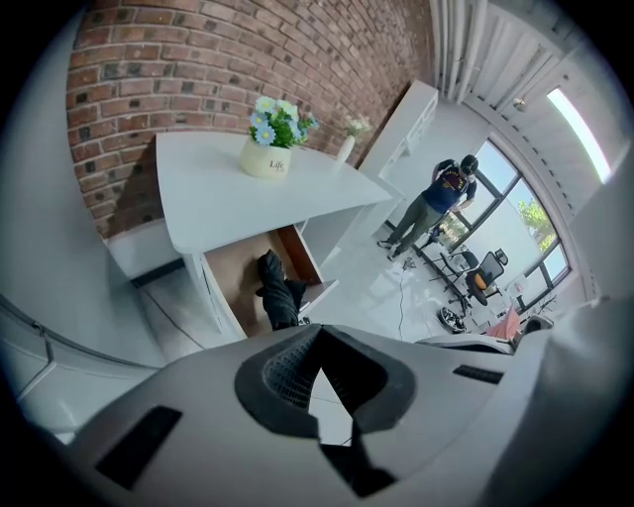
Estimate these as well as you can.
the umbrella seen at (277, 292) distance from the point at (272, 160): 297 mm
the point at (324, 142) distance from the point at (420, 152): 1984 mm
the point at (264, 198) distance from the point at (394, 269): 1949 mm
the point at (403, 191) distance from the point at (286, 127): 2644 mm
